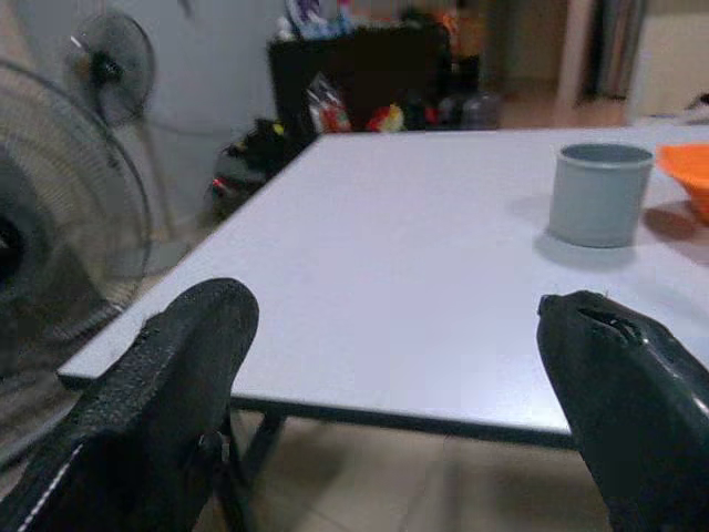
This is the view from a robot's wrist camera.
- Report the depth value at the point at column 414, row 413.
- 26.0 cm.
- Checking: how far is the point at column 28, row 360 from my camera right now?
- 67.6 cm.
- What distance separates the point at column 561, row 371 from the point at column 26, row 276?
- 67.0 cm.
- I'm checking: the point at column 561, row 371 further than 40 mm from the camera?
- Yes.
